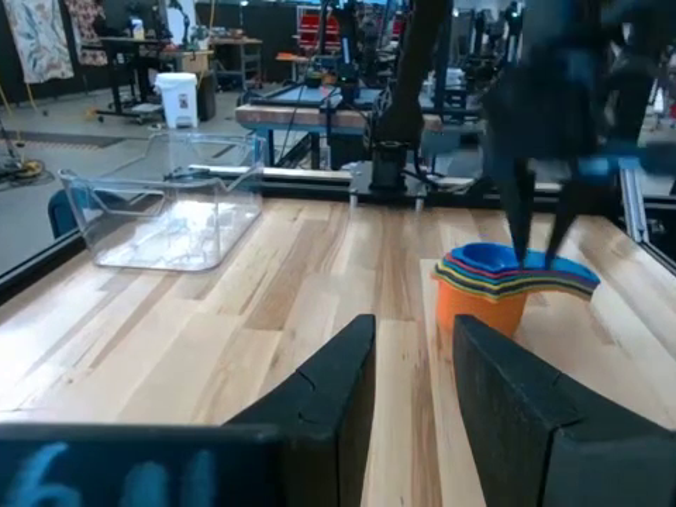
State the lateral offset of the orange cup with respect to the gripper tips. From here, 9.0 cm to the right.
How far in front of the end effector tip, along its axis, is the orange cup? Roughly 25.0 cm ahead of the tips.
